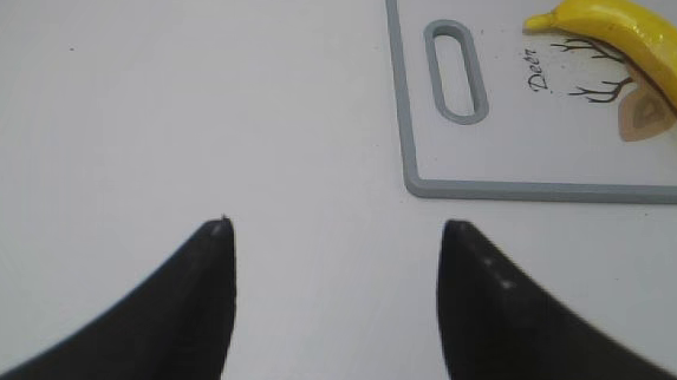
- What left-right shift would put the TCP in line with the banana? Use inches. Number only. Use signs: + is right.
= 8.9
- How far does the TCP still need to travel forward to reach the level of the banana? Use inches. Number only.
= 14.1
